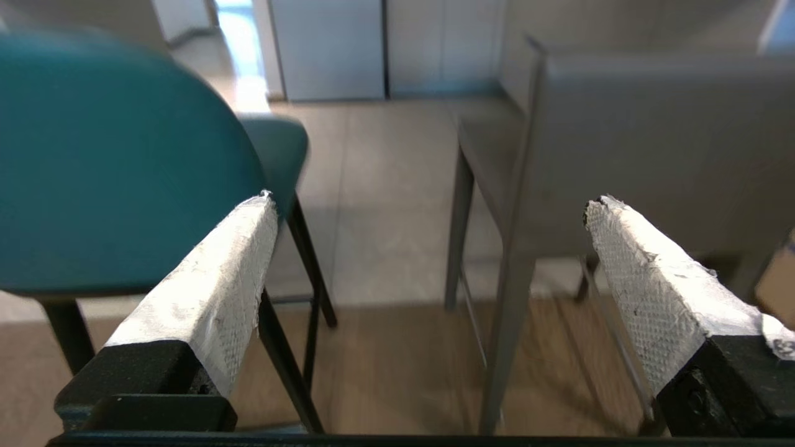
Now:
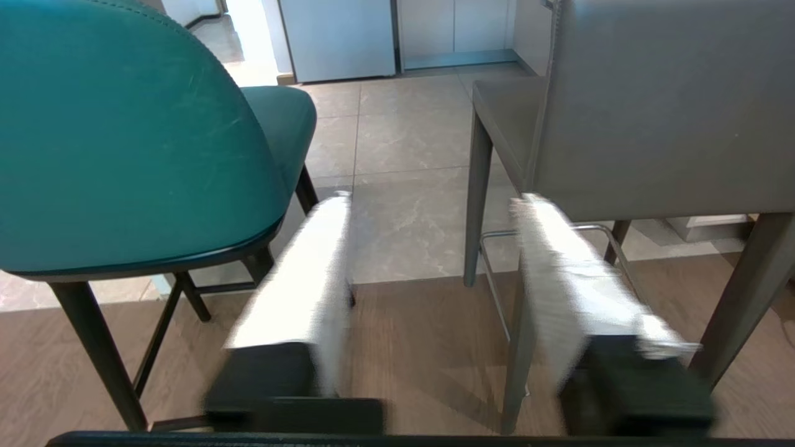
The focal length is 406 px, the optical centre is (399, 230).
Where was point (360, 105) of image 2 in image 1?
[347, 127]
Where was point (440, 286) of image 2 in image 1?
[421, 309]
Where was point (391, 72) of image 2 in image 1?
[379, 95]
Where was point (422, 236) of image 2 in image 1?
[404, 259]
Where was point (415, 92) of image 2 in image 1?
[403, 116]
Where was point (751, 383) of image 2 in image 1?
hidden
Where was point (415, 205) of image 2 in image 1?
[399, 228]
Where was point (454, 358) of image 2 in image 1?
[433, 381]
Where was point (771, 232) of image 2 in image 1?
[723, 271]
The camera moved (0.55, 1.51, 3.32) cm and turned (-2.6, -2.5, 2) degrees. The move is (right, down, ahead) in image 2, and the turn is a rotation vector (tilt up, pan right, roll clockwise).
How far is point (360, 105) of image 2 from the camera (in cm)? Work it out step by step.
In image 1: (347, 127)
Lens distortion: small
Corrected for the turn = (347, 127) rotated by (2.6, 2.5, -2) degrees = (360, 109)
Parallax in y = 109 - 105 = 4 px, too small to triangulate
Depth by eye ≈ 218.3 cm
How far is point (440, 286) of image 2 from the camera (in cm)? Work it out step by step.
In image 1: (421, 309)
Lens distortion: small
Corrected for the turn = (421, 309) rotated by (2.6, 2.5, -2) degrees = (441, 289)
Parallax in y = 289 - 286 = 3 px, too small to triangulate
Depth by eye ≈ 115.8 cm
